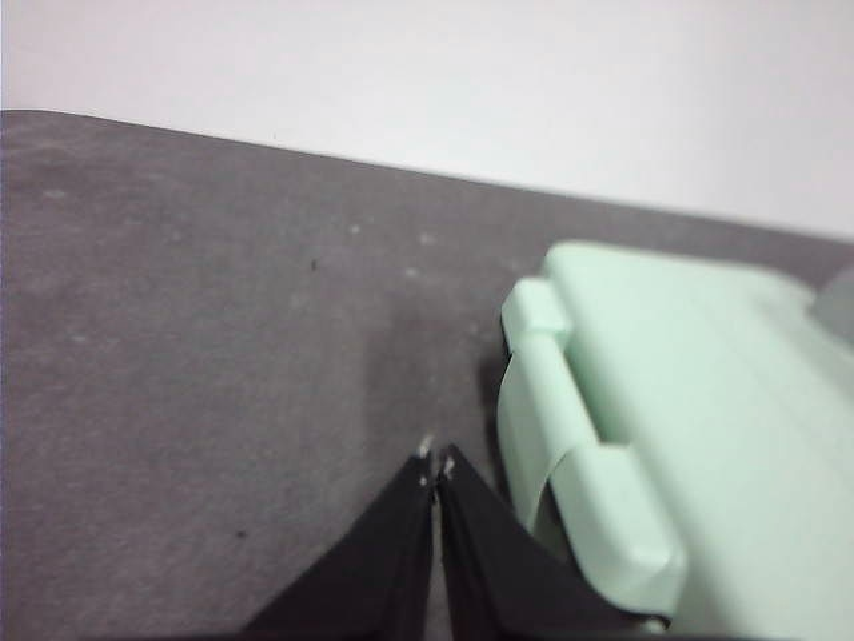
1. Side of the griddle cover at (x=694, y=402) with respect to the end effector: left or right?
Right.
2. Along the gripper's pointing direction, how far is the fingertip plane from the griddle cover at (x=694, y=402)?
102mm.
